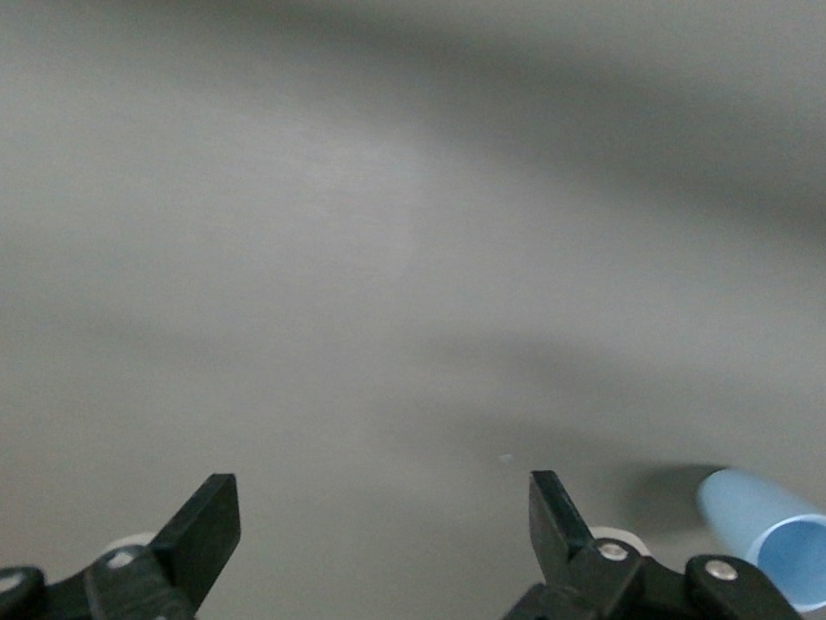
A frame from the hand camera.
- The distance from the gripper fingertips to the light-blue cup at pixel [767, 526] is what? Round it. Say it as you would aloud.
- Thirty-six centimetres.
